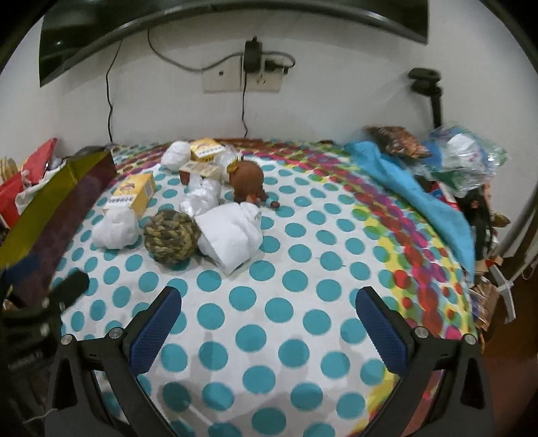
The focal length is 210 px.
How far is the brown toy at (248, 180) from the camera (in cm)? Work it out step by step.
Real size ≈ 3.9 cm
Endpoints: (231, 185), (263, 177)
Apparent size = √((263 − 231)² + (185 − 177)²) = 33 px
Depth = focal length × real size ÷ apparent size = 210 × 3.9 ÷ 33 = 24.8 cm
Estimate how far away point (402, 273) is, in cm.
19.4
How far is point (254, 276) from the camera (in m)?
0.192
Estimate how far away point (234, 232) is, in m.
0.181
